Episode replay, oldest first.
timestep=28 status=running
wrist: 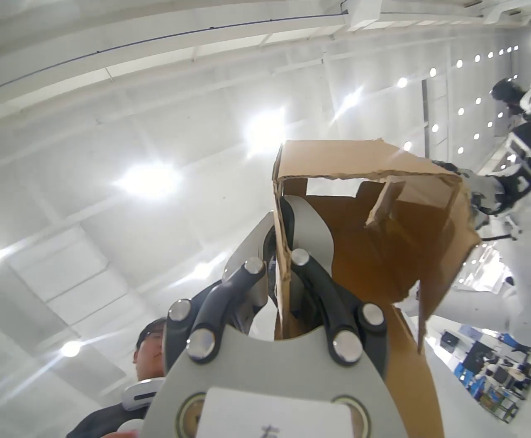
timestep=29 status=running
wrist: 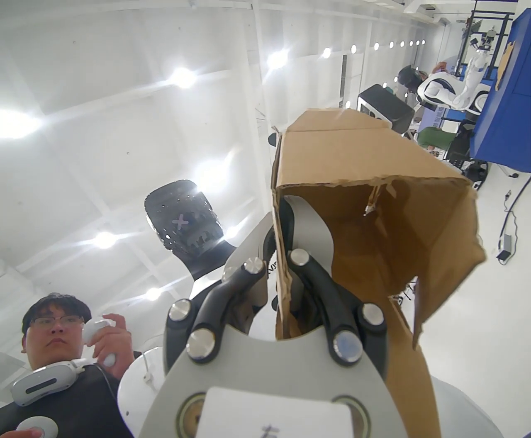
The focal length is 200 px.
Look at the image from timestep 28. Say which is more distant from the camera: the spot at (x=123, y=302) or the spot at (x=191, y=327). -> the spot at (x=123, y=302)
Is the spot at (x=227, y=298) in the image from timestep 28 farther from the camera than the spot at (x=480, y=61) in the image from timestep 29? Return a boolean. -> false
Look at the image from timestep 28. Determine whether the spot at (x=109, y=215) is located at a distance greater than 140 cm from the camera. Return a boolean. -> true
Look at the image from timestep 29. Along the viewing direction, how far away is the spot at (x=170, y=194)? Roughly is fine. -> 53 cm
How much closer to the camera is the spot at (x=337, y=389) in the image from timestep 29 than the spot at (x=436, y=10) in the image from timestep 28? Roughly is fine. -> 372 cm
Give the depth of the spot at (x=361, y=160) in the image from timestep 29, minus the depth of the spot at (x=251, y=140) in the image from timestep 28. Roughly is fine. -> -351 cm
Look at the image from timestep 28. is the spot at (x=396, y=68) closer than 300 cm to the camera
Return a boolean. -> false
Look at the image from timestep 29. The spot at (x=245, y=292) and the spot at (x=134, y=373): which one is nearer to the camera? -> the spot at (x=245, y=292)
